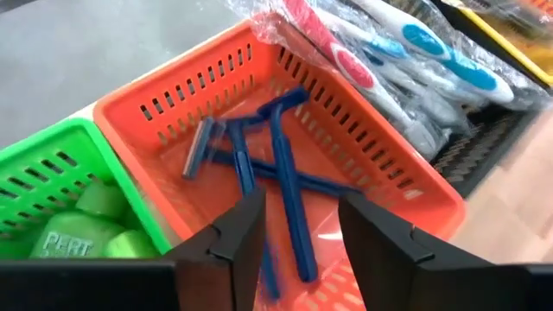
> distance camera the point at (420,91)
approximately 17.7 cm
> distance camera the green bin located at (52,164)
approximately 13.0 cm
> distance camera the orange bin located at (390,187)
approximately 16.4 cm
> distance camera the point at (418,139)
approximately 18.1 cm
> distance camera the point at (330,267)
approximately 17.0 cm
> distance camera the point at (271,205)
approximately 17.7 cm
